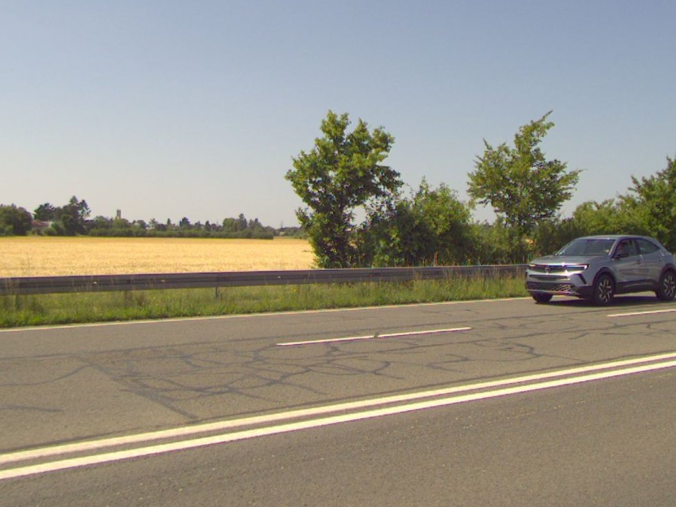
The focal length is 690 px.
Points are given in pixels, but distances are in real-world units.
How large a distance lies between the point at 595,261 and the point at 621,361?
888cm

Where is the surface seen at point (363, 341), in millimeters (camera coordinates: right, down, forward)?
(318, 1091, 9039)

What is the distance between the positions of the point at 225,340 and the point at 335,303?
5.75 metres

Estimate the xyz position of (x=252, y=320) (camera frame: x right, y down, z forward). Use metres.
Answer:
(-1.41, 1.06, 11.32)

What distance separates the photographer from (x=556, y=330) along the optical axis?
10120 mm

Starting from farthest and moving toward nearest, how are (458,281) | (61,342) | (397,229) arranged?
(397,229) > (458,281) > (61,342)

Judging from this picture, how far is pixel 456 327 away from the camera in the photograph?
10.5 meters

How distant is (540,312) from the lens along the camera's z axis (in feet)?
42.0

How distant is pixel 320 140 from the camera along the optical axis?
21.7 metres

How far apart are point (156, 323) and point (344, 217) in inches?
461

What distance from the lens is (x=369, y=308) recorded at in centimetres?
1335

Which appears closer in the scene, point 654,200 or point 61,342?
point 61,342

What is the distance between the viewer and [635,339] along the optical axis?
363 inches

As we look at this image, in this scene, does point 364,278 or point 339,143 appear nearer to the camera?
point 364,278

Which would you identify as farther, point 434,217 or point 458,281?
point 434,217

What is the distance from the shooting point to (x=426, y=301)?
15.0 metres

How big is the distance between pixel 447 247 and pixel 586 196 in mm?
13383

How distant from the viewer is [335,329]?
10.3 m

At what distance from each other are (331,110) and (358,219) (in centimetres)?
376

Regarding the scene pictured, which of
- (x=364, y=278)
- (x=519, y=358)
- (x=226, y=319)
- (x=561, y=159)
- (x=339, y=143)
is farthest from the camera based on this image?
(x=561, y=159)

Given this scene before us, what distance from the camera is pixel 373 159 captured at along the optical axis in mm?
22407

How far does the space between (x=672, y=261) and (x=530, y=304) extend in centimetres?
533

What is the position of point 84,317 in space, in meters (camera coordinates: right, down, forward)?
(-4.41, 1.07, 11.77)
